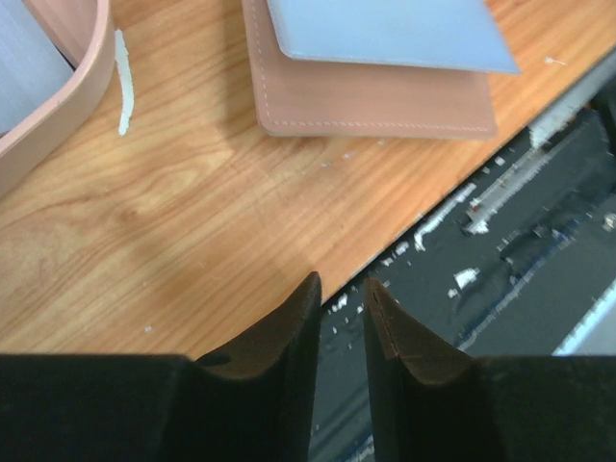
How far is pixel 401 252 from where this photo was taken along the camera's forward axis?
190mm

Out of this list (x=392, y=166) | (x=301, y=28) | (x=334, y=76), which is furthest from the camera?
(x=392, y=166)

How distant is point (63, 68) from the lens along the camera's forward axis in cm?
12.5

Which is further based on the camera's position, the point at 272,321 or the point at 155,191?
the point at 155,191

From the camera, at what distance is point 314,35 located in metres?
0.127

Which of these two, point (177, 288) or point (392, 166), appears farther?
point (392, 166)

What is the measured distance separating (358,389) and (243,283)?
0.074 meters

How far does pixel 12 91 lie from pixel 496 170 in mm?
195

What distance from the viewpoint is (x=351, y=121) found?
0.150 meters

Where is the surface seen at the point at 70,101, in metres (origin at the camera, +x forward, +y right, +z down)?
(0.107, -0.058, -0.032)

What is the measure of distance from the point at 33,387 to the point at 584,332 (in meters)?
0.279

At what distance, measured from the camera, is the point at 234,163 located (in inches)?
6.31

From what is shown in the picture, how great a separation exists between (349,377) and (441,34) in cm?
14.6

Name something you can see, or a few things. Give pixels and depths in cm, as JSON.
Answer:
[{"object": "black base rail", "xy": [526, 241], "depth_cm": 21.4}, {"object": "card holder", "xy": [376, 96], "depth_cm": 15.4}]

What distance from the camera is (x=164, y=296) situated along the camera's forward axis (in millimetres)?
157

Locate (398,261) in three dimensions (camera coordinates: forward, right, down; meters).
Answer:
(0.189, 0.042, 0.014)

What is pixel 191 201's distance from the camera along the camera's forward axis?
156 millimetres

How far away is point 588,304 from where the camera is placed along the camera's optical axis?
0.765 feet
